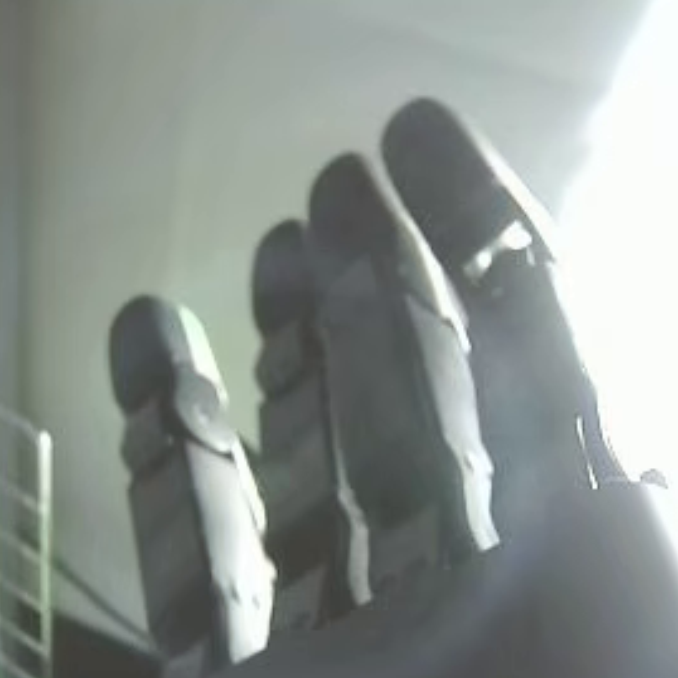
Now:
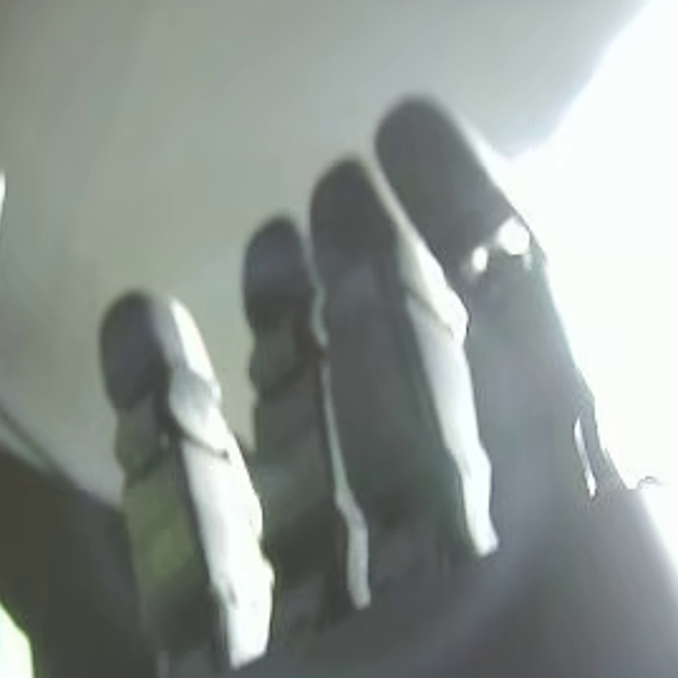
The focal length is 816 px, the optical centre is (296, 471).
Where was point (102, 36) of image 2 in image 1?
[134, 287]
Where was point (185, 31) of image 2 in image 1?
[201, 270]
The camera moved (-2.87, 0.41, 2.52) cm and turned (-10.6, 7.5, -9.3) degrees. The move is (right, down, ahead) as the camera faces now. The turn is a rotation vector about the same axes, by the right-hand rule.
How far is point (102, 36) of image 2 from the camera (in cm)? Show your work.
In image 1: (134, 287)
Lens distortion: small
Corrected for the turn = (134, 287) rotated by (10.6, -7.5, 9.3) degrees = (53, 74)
Shift in x = 53 - 102 = -49 px
Pixels from centre = 53 - 296 = -243 px
Depth = (focal length * move right - pixels from centre * move ahead) / shift = (816 * (-2.87) - (-243) * 2.52) / (-49) = (-2341.92 - (-612.36)) / (-49) = -1729.56 / (-49) = 35.3 cm
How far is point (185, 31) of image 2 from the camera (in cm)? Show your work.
In image 1: (201, 270)
Lens distortion: small
Corrected for the turn = (201, 270) rotated by (10.6, -7.5, 9.3) degrees = (130, 70)
Shift in x = 130 - 185 = -55 px
Pixels from centre = 130 - 296 = -166 px
Depth = (focal length * move right - pixels from centre * move ahead) / shift = (816 * (-2.87) - (-166) * 2.52) / (-55) = (-2341.92 - (-418.32)) / (-55) = -1923.6 / (-55) = 35.0 cm
